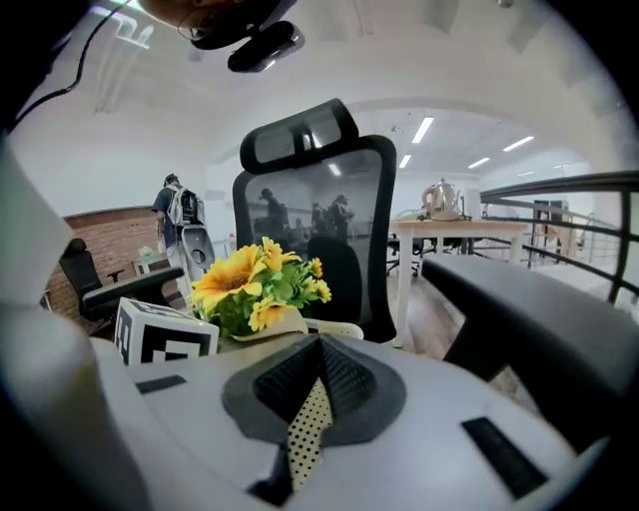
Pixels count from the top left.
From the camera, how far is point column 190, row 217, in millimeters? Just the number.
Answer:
1082
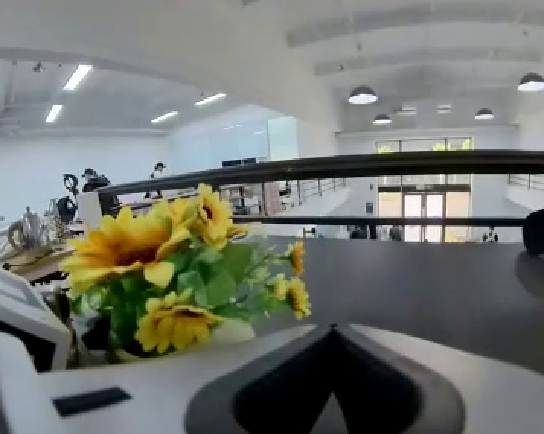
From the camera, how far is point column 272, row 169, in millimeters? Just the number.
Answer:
893
